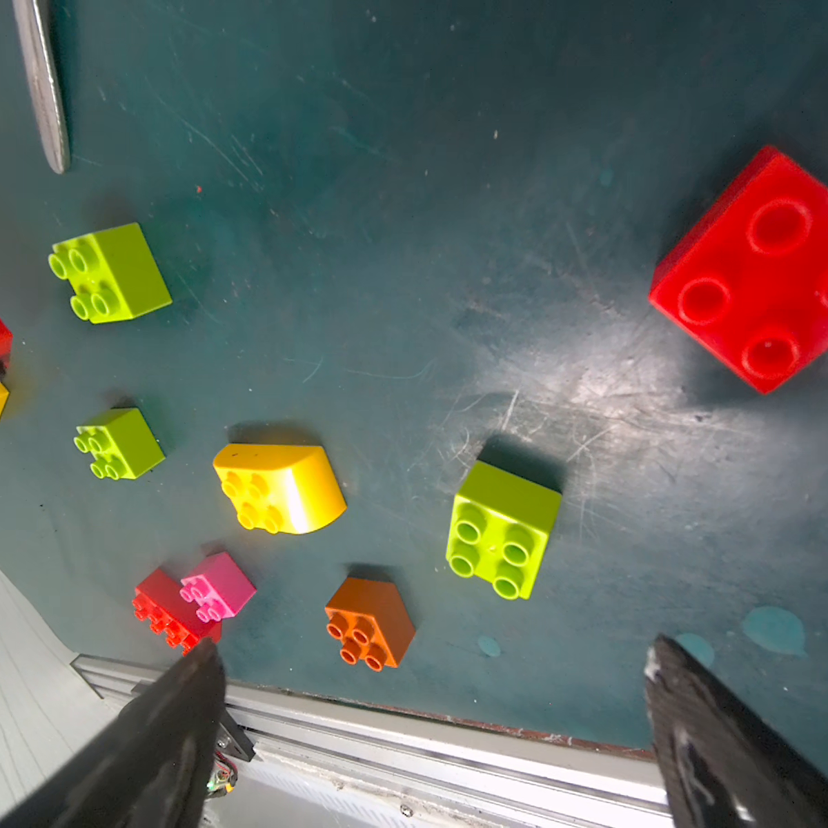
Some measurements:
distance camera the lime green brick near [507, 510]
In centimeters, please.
14.7 centimeters
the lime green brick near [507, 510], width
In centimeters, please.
3.0 centimeters
